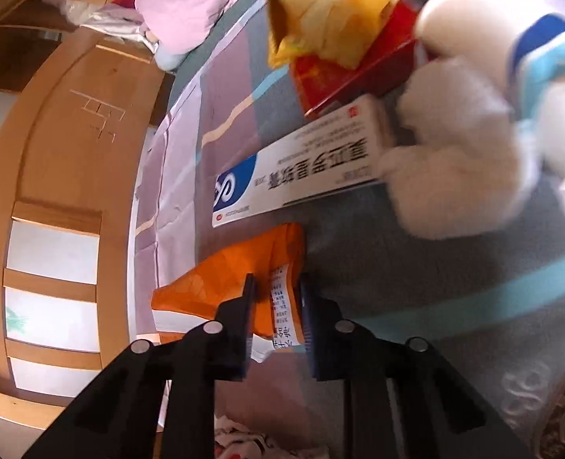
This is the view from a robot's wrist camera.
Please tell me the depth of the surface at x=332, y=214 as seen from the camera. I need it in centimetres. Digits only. 12.3
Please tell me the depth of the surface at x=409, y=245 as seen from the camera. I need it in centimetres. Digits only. 9.2
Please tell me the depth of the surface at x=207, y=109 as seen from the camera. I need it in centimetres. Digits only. 28.1
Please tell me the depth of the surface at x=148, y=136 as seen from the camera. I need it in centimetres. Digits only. 55.7
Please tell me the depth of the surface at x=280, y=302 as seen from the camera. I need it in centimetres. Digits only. 10.9
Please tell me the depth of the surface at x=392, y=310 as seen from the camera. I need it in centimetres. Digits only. 9.3
